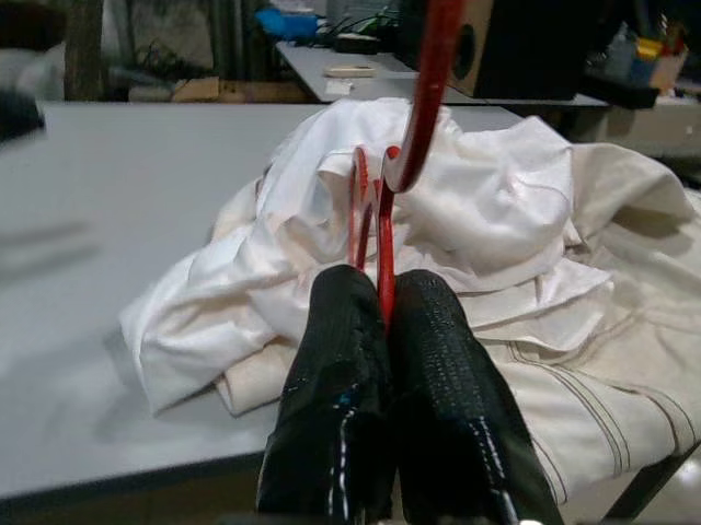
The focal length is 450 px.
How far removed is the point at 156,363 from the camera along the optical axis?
0.241 m

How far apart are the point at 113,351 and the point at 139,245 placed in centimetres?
13.0

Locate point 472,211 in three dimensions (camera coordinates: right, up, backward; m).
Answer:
(0.081, 0.031, -0.292)

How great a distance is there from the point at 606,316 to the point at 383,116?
218mm

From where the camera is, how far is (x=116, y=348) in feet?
0.887

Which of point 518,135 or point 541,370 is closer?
point 541,370

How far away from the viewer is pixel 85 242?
1.221 feet

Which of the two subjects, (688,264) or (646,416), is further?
(688,264)

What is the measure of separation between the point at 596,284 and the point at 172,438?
0.273m

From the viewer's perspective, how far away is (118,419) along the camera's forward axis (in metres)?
0.232

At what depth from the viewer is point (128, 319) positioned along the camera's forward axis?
0.256m

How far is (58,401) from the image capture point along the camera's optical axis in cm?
23.9

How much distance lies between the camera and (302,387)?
2.49 inches

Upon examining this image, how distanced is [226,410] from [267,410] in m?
0.022

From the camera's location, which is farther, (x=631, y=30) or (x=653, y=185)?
(x=631, y=30)

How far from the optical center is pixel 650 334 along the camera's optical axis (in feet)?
0.987

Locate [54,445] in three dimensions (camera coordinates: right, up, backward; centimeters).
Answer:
(-15.0, -9.5, -21.9)

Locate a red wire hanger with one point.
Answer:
[423, 109]
